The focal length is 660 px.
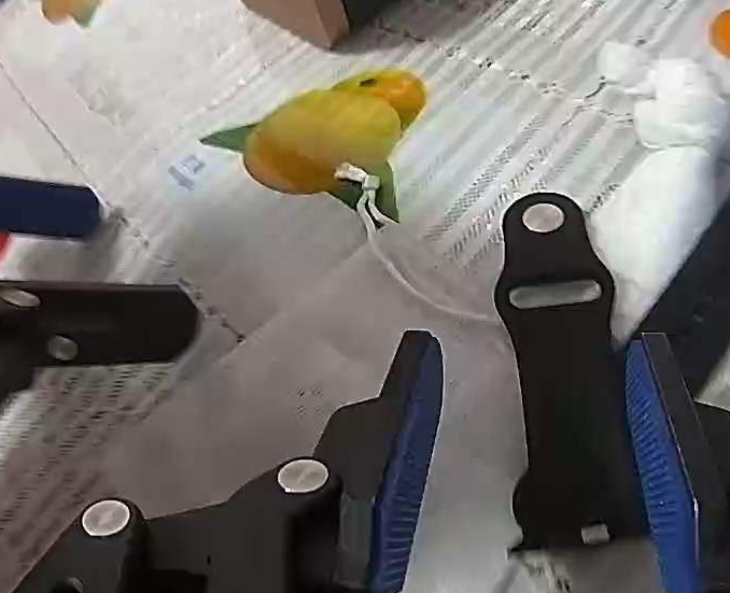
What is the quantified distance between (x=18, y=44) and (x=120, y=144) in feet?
0.546

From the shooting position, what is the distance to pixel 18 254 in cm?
23.1

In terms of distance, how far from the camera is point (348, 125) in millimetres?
213

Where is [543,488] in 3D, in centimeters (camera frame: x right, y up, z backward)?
(3.5, -4.1, -13.1)

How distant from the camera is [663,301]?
0.146 metres

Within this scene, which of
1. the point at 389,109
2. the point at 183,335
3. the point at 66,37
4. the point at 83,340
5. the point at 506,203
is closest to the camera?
the point at 83,340

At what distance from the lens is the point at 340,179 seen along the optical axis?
0.201 meters

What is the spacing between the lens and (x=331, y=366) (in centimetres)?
16.7

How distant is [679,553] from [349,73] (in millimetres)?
199

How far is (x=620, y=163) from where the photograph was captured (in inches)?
6.79

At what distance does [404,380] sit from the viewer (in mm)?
103

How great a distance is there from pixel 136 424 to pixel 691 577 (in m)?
0.150

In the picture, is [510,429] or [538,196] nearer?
[510,429]

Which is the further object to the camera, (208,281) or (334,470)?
(208,281)

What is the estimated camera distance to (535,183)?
0.178 m

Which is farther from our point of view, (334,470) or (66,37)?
(66,37)

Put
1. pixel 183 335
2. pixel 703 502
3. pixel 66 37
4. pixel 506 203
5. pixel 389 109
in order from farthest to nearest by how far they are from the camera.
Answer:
1. pixel 66 37
2. pixel 389 109
3. pixel 506 203
4. pixel 183 335
5. pixel 703 502

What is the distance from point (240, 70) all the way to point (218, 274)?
0.098m

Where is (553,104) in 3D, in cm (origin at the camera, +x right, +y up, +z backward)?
(5.7, 5.9, -19.2)

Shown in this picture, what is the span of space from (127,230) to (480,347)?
0.129 metres

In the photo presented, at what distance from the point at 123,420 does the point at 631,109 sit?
175 millimetres

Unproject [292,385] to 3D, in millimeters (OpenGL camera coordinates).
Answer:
(-19, -23, -167)

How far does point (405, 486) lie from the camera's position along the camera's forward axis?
8.8cm
